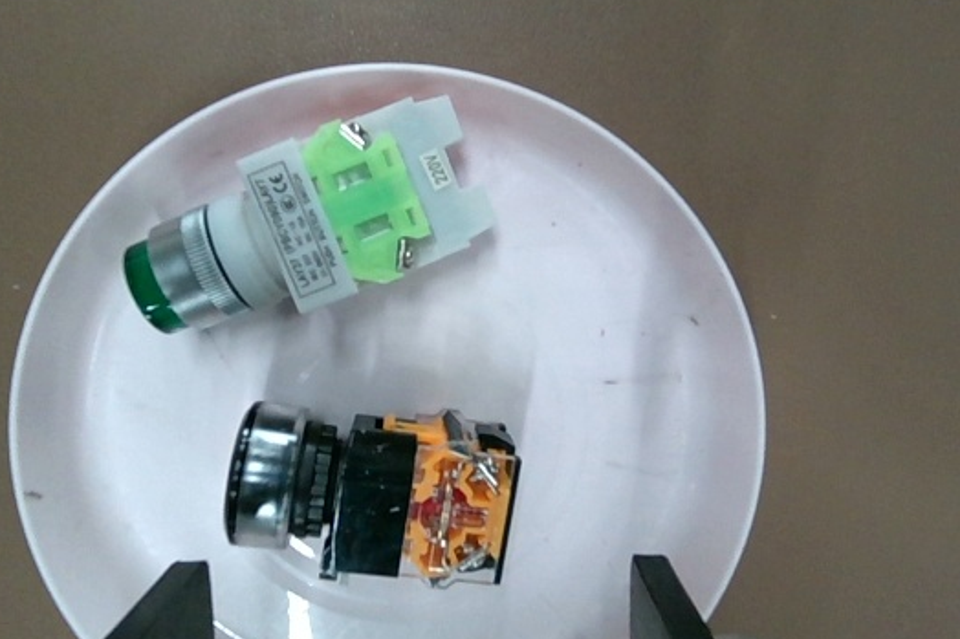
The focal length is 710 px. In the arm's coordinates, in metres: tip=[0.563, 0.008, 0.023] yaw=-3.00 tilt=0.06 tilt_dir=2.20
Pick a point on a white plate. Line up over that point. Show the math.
White plate: at (587, 326)
Spot straight below the gripper: (425, 568)
Error right in the image ≈ 0.044 m
Error up in the image ≈ 0.052 m
Image right, in the arm's axes = (cos(yaw), sin(yaw)) = (cos(-3.00), sin(-3.00)) = (-0.990, -0.141)
Image up, in the arm's axes = (-sin(yaw), cos(yaw)) = (0.141, -0.990)
Move = error right × image right + error up × image up = 0.044 × (-0.990, -0.141) + 0.052 × (0.141, -0.990) = (-0.036, -0.058) m
New position = tip + move = (0.563, 0.008) + (-0.036, -0.058) = (0.527, -0.050) m
Length of the move = √((-0.036)² + (-0.058)²) = 0.068 m
Already lined up (within 0.02 m)? 0.068 ≥ 0.02, so no
